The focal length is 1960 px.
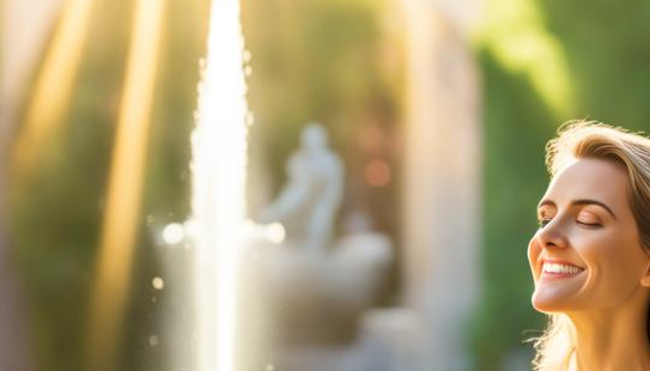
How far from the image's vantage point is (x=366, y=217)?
35.6m

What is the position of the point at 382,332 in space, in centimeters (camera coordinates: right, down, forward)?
(64, 165, 2201)

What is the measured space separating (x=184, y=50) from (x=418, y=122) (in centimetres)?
291

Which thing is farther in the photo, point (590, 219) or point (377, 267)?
point (377, 267)

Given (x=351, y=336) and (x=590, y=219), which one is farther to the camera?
(x=351, y=336)

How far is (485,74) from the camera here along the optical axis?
23314 millimetres

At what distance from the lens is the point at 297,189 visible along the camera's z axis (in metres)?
20.8

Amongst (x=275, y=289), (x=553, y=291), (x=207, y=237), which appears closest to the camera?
(x=553, y=291)

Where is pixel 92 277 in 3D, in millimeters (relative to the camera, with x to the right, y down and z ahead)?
(-2601, 1027, 22084)

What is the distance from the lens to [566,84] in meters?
22.1

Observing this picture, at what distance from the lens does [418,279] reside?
76.5 ft

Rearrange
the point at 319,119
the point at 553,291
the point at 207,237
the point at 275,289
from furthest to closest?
1. the point at 319,119
2. the point at 275,289
3. the point at 207,237
4. the point at 553,291

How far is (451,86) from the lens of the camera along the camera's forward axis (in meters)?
23.6

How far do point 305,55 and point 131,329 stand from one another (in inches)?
325

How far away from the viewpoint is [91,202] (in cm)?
2212

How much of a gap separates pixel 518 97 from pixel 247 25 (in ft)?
19.0

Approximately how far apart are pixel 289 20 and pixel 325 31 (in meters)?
2.17

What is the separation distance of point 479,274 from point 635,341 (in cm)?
2038

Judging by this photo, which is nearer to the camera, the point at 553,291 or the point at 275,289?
the point at 553,291

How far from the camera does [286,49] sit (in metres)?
28.5

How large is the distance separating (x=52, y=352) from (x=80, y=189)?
1.87 metres

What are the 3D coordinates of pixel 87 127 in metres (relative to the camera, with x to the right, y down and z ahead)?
(-2.66, -0.65, 22.18)

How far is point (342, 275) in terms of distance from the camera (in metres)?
21.1
